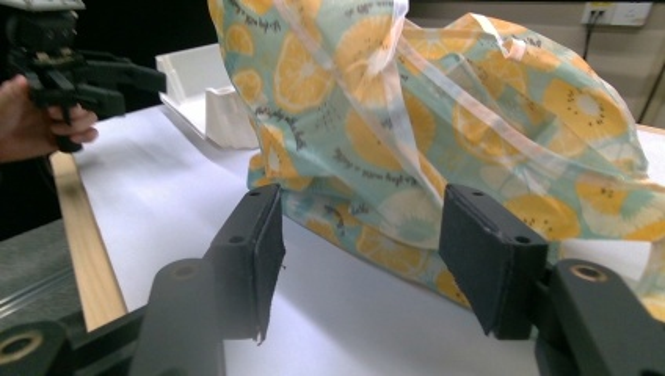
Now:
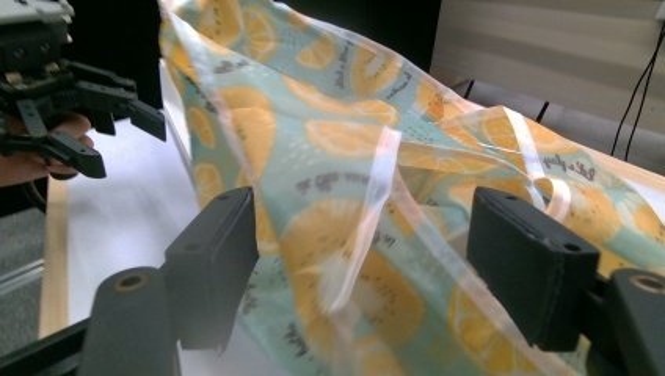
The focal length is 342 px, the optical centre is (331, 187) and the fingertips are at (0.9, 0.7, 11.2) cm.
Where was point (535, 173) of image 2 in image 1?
[501, 41]
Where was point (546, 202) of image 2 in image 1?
[508, 50]
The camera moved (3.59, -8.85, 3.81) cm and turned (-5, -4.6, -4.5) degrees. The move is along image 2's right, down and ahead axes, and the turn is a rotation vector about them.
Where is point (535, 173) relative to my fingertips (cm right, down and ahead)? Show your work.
In image 1: (501, 41)
Lens distortion: small
Without the rotation = (501, 41) rotated by (5, 4.6, 4.5) degrees = (558, 13)
Disparity in y = 13 - 173 = -160 px
Pixels from centre = 13 - 187 = -174 px
Depth = (focal length · move down - pixels from centre · move ahead) / disparity = (342 · (-8.85) - (-174) · 3.81) / (-160) = (-3026.7 - (-662.94)) / (-160) = -2363.76 / (-160) = 14.8 cm
Right of the camera = (x - centre x) · depth / focal length = (535 - 331) · 14.8 / 342 = 8.8 cm
Down from the camera = (y - centre y) · depth / focal length = (173 - 187) · 14.8 / 342 = -0.6 cm
Offset = (right, down, depth) - fingertips = (8.8, -0.6, 14.8) - (0.9, 0.7, 11.2) = (7.9, -1.3, 3.6) cm
If I closed now, would that point be between the fingertips? no
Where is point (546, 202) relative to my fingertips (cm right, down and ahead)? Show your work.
In image 1: (508, 50)
Lens distortion: small
Without the rotation = (508, 50) rotated by (5, 4.6, 4.5) degrees = (565, 23)
Disparity in y = 23 - 202 = -179 px
Pixels from centre = 23 - 187 = -164 px
Depth = (focal length · move down - pixels from centre · move ahead) / disparity = (342 · (-8.85) - (-164) · 3.81) / (-179) = (-3026.7 - (-624.84)) / (-179) = -2401.86 / (-179) = 13.4 cm
Right of the camera = (x - centre x) · depth / focal length = (546 - 331) · 13.4 / 342 = 8.4 cm
Down from the camera = (y - centre y) · depth / focal length = (202 - 187) · 13.4 / 342 = 0.6 cm
Offset = (right, down, depth) - fingertips = (8.4, 0.6, 13.4) - (0.9, 0.7, 11.2) = (7.5, -0.1, 2.2) cm
If I closed now, would that point be between the fingertips? no
